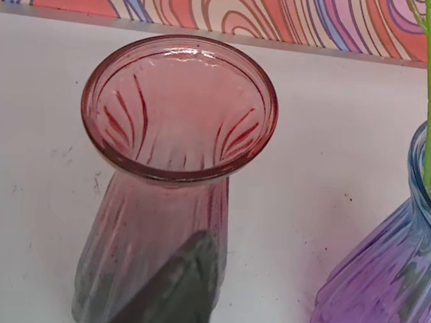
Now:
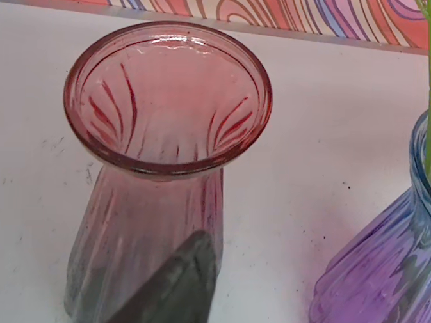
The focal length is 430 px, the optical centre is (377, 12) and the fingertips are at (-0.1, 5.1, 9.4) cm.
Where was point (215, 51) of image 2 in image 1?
[223, 64]
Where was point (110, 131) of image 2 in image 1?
[123, 139]
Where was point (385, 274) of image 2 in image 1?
[385, 282]
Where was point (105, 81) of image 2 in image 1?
[119, 91]
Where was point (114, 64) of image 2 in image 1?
[128, 76]
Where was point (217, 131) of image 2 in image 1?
[224, 141]
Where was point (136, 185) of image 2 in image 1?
[146, 191]
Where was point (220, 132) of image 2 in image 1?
[227, 142]
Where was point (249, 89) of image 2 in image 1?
[256, 100]
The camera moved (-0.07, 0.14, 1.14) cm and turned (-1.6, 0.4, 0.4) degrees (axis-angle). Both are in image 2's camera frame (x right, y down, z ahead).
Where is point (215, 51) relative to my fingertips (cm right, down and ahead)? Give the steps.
Match in image 1: (223, 64)
Lens distortion: small
With the camera's turn undone = (223, 64) rotated by (1.6, -0.4, -0.4) degrees = (220, 53)
Disparity in x = 220 - 215 = 5 px, too small to triangulate
Depth by eye: about 26.4 cm
Right of the camera: about -10.0 cm
Down from the camera: about 2.2 cm
From the fingertips = (right, down, depth) - fingertips = (-10.0, 2.2, 26.4) - (-0.1, 5.1, 9.4) = (-9.9, -2.9, 17.0) cm
Would the fingertips close on that exact spot? no
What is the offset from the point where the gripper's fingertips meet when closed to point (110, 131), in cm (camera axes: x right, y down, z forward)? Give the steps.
Match in image 1: (123, 139)
Lens distortion: small
With the camera's turn undone = (123, 139) rotated by (1.6, -0.4, -0.4) degrees = (122, 128)
Disparity in x = 122 - 110 = 12 px
Pixels from centre = 122 - 377 = -255 px
Depth = (focal length * move right - pixels from centre * move ahead) / disparity = (430 * (-0.07) - (-255) * 1.14) / 12 = (-30.1 - (-290.7)) / 12 = 260.6 / 12 = 21.7 cm
Right of the camera: about -13.5 cm
Down from the camera: about 5.6 cm
From the fingertips = (right, down, depth) - fingertips = (-13.5, 5.6, 21.7) - (-0.1, 5.1, 9.4) = (-13.4, 0.5, 12.3) cm
Would the fingertips close on that exact spot? no
